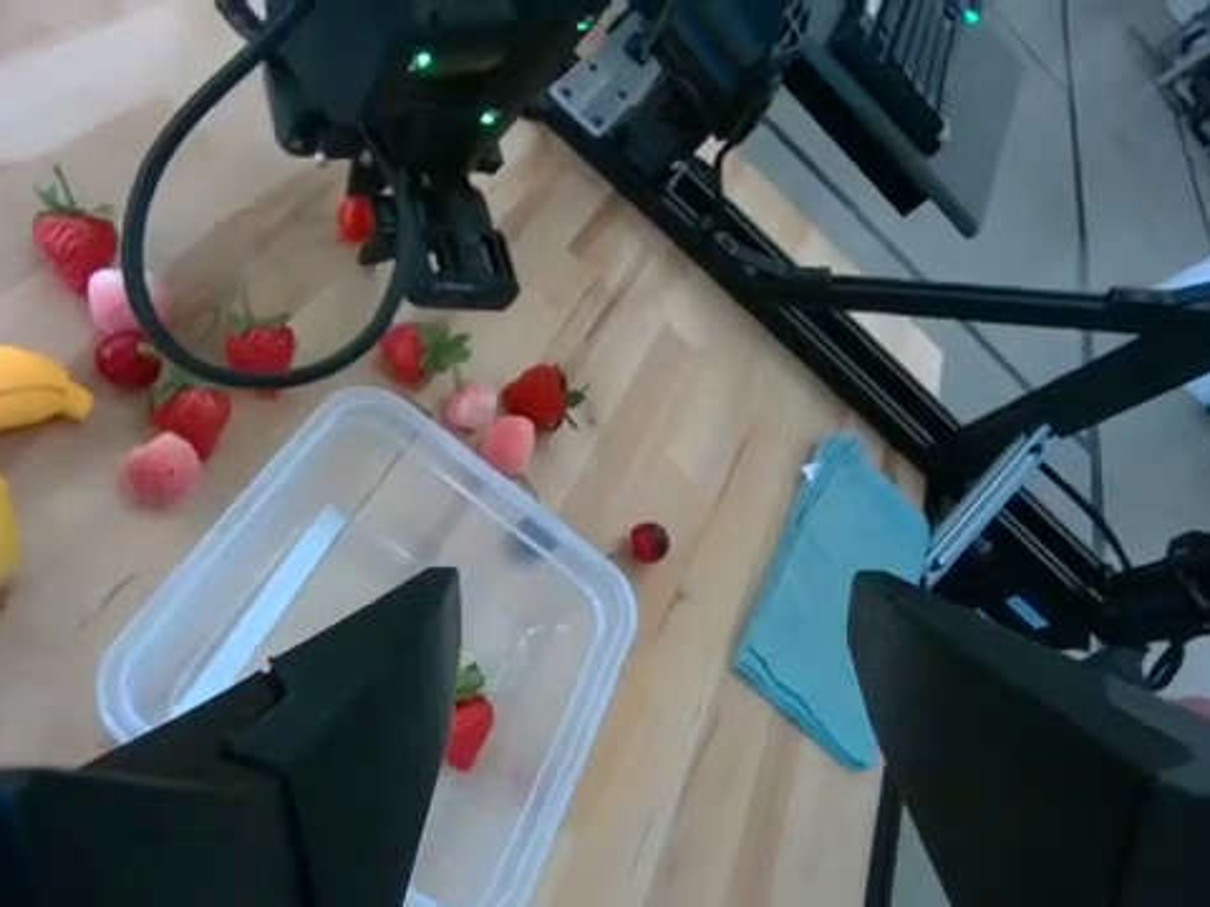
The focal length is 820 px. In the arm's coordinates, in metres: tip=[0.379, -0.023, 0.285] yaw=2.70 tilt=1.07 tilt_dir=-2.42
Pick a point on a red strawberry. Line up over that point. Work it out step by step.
Red strawberry: pixel (76, 235)
Going straight down, the gripper lands at: (175, 859)
Offset right in the image ~ -0.109 m
Offset up in the image ~ 0.229 m
Image right, in the arm's axes = (cos(yaw), sin(yaw)) = (cos(2.70), sin(2.70)) = (-0.904, 0.427)
Image up, in the arm's axes = (-sin(yaw), cos(yaw)) = (-0.427, -0.904)
Move = offset right * image right + offset up * image up = -0.109 * (-0.904, 0.427) + 0.229 * (-0.427, -0.904) = (0.001, -0.254) m
Target = tip + move = (0.379, -0.023) + (0.001, -0.254) = (0.380, -0.277) m
Distance to move = sqrt(0.001**2 + (-0.254)**2) = 0.254 m
Lined up before moving (within 0.02 m)? 0.254 >= 0.02, so no
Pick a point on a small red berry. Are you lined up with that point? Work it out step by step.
Small red berry: pixel (646, 537)
Going straight down, the gripper lands at: (175, 859)
Offset right in the image ~ 0.202 m
Offset up in the image ~ 0.181 m
Image right, in the arm's axes = (cos(yaw), sin(yaw)) = (cos(2.70), sin(2.70)) = (-0.904, 0.427)
Image up, in the arm's axes = (-sin(yaw), cos(yaw)) = (-0.427, -0.904)
Move = offset right * image right + offset up * image up = 0.202 * (-0.904, 0.427) + 0.181 * (-0.427, -0.904) = (-0.260, -0.077) m
Target = tip + move = (0.379, -0.023) + (-0.260, -0.077) = (0.119, -0.100) m
Distance to move = sqrt((-0.260)**2 + (-0.077)**2) = 0.271 m
Lined up (within 0.02 m)? 0.271 >= 0.02, so no
